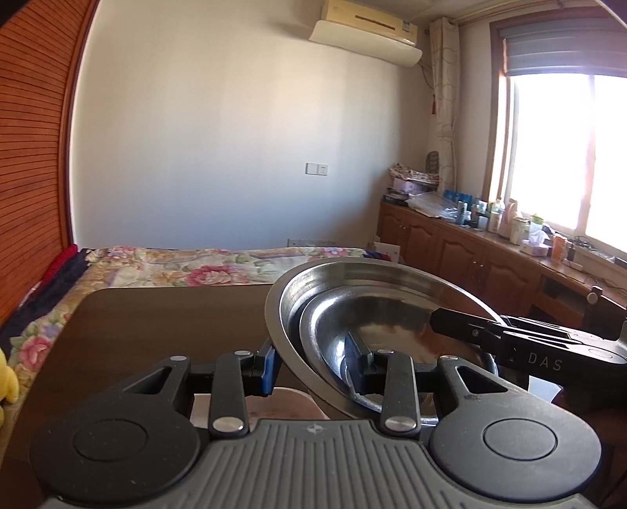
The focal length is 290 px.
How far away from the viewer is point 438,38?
163.5cm

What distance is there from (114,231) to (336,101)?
6.396ft

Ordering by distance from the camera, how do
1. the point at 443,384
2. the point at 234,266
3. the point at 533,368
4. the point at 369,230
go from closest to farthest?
1. the point at 443,384
2. the point at 533,368
3. the point at 234,266
4. the point at 369,230

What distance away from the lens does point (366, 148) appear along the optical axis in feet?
7.147

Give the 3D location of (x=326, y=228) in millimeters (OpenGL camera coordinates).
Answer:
(73, 355, -2339)

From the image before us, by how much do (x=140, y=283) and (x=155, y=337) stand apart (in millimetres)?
810

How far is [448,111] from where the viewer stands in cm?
182.1

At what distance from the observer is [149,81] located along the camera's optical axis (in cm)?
148.8

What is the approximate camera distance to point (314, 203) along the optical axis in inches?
87.84

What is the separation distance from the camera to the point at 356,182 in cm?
226.1

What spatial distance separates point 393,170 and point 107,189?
7.351 feet

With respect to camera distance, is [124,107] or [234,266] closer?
[234,266]

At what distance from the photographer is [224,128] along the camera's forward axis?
181.7cm

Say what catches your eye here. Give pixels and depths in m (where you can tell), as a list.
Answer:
- smaller steel bowl (352,325)
- larger steel bowl (313,282): 0.201 m
- bed (188,266): 1.221 m
- tabletop (156,321): 0.371 m
- smaller plate (376,333): 0.212 m

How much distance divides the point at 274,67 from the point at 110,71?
1.260 meters

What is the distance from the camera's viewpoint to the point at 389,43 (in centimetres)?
164.7

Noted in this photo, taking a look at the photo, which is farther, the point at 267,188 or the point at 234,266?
the point at 267,188

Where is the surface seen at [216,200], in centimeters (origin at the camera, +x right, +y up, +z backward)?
(-73.1, 52.4, -200.0)
